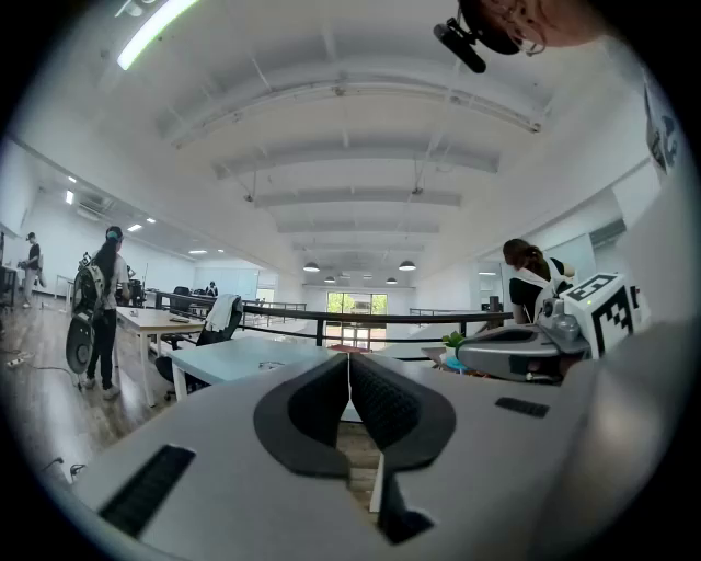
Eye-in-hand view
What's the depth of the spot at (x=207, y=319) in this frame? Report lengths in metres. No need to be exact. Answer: 1.40 metres
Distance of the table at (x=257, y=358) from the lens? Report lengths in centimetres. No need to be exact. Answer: 85 centimetres
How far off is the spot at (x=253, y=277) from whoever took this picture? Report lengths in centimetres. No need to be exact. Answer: 528 centimetres
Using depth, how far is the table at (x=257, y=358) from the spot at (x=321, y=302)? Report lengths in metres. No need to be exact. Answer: 5.89 metres
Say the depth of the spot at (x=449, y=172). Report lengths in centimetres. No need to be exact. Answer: 293 centimetres
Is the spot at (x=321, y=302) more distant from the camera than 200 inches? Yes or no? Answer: yes
